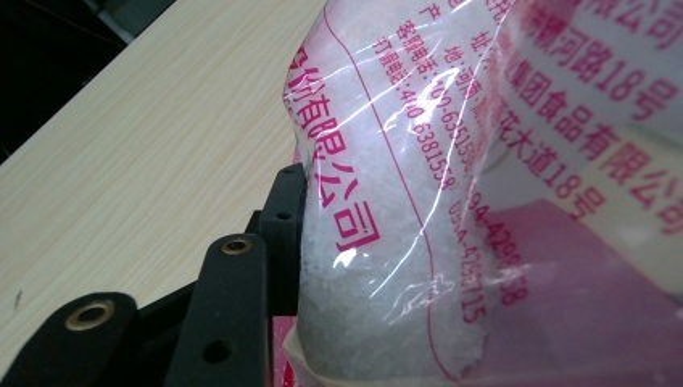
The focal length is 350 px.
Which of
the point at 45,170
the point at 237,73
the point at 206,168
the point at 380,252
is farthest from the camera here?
the point at 45,170

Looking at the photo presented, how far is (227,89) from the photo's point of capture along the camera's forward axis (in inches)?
11.10

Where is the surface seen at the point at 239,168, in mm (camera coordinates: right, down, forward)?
(-68, -17, 232)

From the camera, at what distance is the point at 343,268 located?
0.185ft

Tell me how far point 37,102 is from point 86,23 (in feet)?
1.211

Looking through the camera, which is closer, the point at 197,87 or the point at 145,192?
the point at 145,192

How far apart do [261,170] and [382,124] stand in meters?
0.172

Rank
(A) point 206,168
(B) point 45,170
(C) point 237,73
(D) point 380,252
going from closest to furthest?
(D) point 380,252 → (A) point 206,168 → (C) point 237,73 → (B) point 45,170

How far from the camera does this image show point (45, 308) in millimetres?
240

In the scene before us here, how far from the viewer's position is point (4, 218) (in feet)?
1.057

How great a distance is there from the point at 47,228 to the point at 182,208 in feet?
0.483

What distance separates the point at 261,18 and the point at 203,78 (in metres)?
0.076

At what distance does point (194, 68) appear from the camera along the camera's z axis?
32.0 cm

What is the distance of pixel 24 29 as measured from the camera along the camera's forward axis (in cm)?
136.9

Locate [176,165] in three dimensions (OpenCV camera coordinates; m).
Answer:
(-0.123, -0.021, 0.260)

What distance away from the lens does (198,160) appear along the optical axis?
0.253 m

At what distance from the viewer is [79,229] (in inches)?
10.58

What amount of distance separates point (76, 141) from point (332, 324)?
39.2 centimetres

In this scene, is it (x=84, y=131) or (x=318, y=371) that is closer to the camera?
(x=318, y=371)

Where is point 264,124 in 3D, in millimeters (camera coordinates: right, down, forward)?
(-53, -48, 243)

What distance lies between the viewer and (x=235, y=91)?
0.277 meters

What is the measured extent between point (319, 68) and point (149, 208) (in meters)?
0.227

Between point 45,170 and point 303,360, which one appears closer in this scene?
point 303,360
